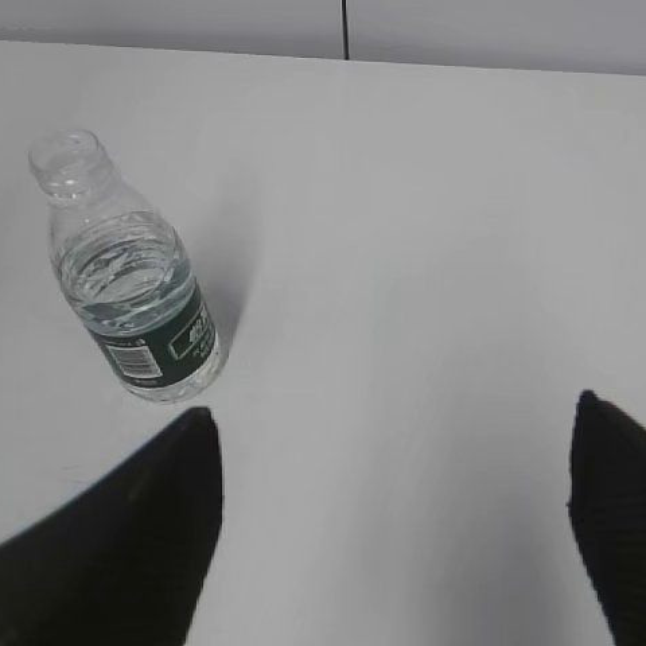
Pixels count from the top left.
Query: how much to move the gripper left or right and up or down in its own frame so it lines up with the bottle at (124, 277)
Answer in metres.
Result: 0.125 m to the left and 0.047 m down.
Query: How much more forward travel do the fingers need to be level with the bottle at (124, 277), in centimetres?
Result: Approximately 19.2 cm.
